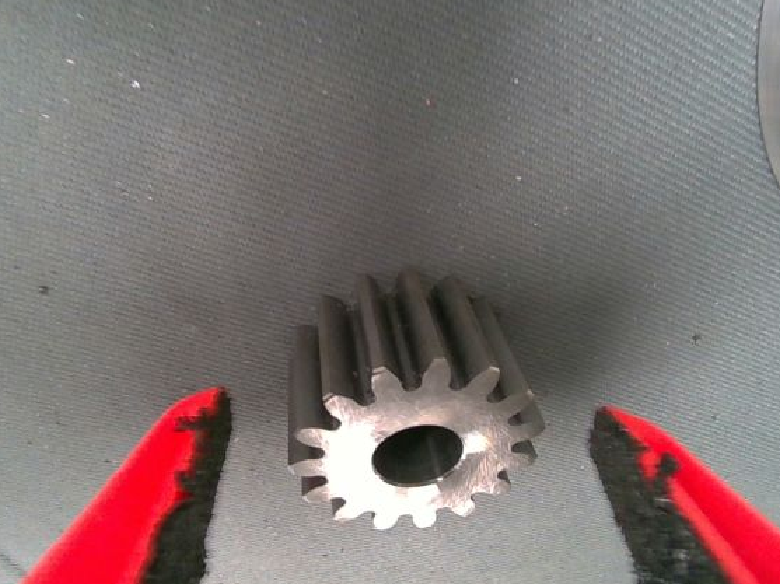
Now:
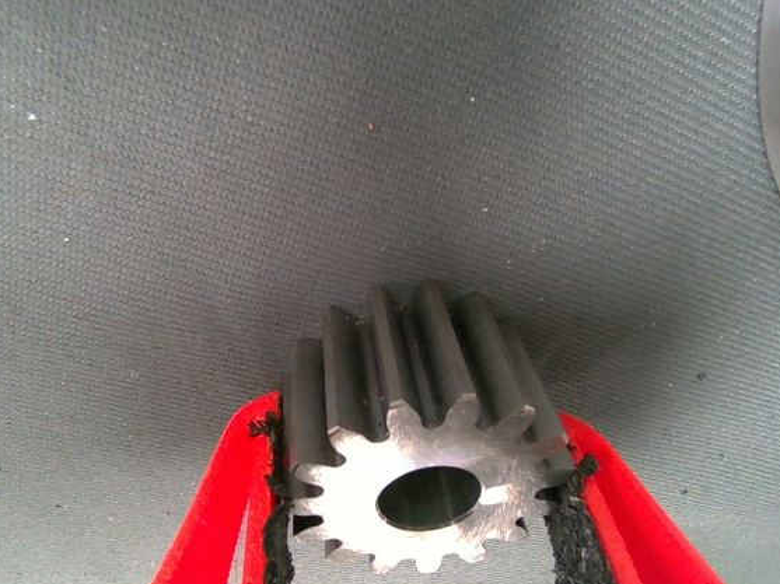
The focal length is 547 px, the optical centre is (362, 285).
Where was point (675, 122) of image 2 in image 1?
[686, 106]
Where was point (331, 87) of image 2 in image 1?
[398, 66]
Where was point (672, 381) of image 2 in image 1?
[674, 345]
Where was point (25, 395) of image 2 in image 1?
[92, 348]
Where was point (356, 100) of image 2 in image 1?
[418, 77]
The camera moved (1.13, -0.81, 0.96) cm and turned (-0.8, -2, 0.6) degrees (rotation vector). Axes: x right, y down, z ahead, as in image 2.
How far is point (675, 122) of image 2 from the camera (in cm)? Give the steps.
In image 1: (686, 106)
Lens distortion: small
Without the rotation = (686, 106) rotated by (0.8, 2, -0.6) degrees = (712, 90)
Shift in x = 712 - 675 = 37 px
Pixels from centre = 712 - 362 = 350 px
Depth = (focal length · move right - pixels from centre · move ahead) / shift = (547 · 1.13 - 350 · 0.96) / 37 = (618.11 - 336) / 37 = 282.11 / 37 = 7.6 cm
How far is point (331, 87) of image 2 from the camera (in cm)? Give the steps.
In image 1: (398, 66)
Lens distortion: small
Without the rotation = (398, 66) rotated by (0.8, 2, -0.6) degrees = (415, 56)
Shift in x = 415 - 331 = 84 px
Pixels from centre = 415 - 362 = 53 px
Depth = (focal length · move right - pixels from centre · move ahead) / shift = (547 · 1.13 - 53 · 0.96) / 84 = (618.11 - 50.88) / 84 = 567.23 / 84 = 6.8 cm
